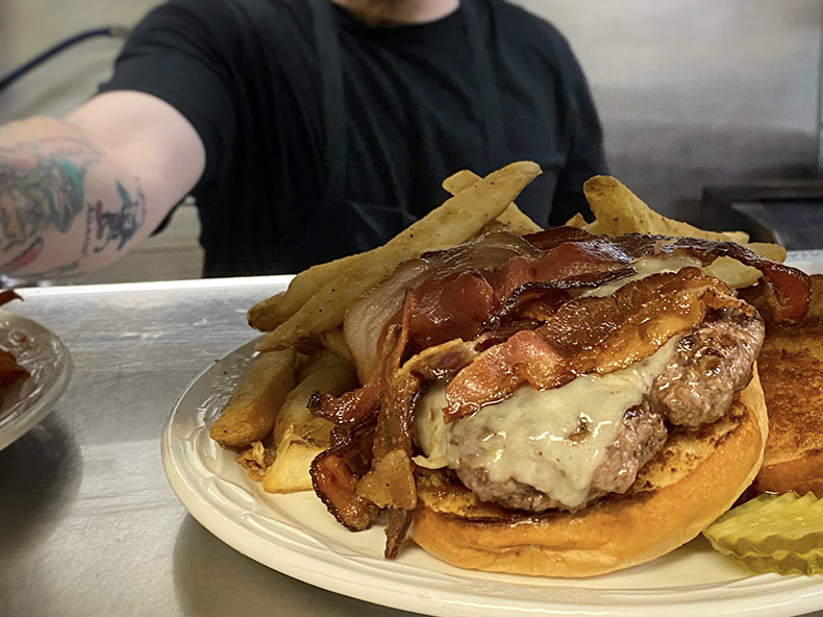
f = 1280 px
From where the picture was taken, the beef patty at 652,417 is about 36.8 centimeters away.
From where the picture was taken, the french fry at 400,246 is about 51.0 centimeters away.
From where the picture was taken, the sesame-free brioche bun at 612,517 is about 36.1 centimeters away.
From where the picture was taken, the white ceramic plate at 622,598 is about 34.9 centimeters away.
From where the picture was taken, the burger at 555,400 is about 36.7 centimeters away.
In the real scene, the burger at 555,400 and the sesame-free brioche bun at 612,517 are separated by 3.6 centimeters, point to point.
